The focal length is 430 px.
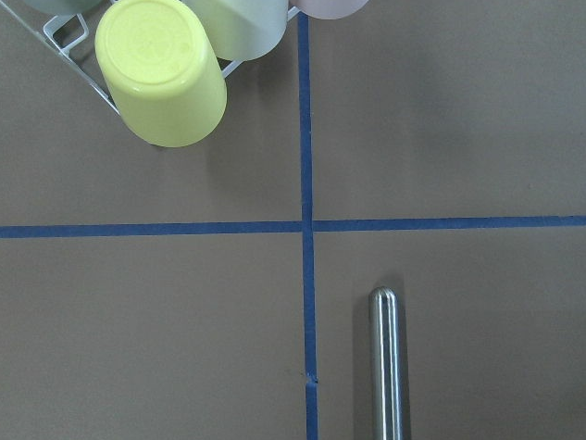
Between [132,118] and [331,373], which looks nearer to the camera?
[132,118]

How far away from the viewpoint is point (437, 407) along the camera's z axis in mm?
383

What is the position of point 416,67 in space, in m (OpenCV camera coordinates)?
(0.112, -0.139, 0.393)

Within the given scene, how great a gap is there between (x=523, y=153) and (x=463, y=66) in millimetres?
97

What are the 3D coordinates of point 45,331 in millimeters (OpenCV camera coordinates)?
(-211, 95, 365)

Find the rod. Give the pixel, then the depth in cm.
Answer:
(389,370), 36.8 cm

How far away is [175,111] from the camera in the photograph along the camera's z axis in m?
0.244

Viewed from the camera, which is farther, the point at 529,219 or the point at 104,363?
the point at 529,219

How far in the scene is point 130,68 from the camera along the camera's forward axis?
8.64 inches

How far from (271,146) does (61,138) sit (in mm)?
181

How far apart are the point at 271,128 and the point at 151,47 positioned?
17.0cm

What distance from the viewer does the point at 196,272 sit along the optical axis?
1.228ft

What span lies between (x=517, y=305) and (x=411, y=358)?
0.357ft

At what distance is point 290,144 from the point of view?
383 millimetres

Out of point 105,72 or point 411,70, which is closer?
point 105,72

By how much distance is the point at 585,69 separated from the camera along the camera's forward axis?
0.402 metres

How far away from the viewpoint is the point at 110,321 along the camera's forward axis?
0.368 meters

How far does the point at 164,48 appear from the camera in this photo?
22.3 cm
